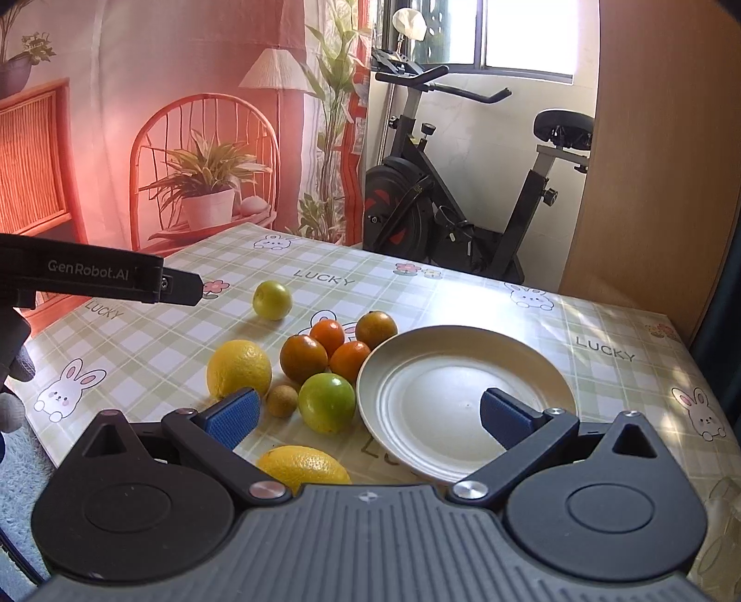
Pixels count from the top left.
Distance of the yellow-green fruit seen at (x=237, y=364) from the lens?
About 254 millimeters.
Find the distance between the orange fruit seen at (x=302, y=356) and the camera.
About 294 millimeters.
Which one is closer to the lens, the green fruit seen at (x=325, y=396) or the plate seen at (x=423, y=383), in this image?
The green fruit.
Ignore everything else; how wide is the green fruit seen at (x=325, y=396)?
About 44 millimeters.
